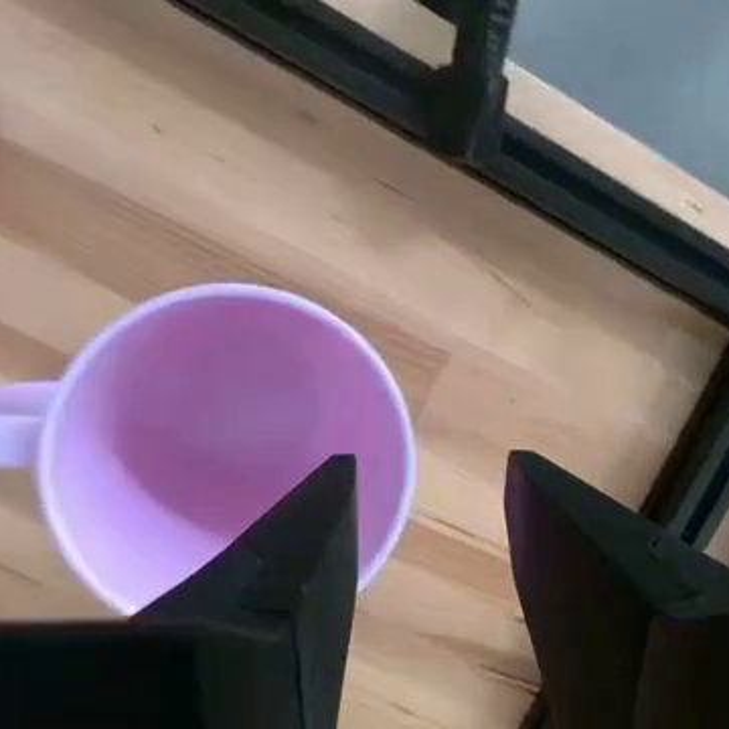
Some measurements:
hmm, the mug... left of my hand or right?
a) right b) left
b
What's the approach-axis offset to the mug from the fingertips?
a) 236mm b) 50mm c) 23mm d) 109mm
d
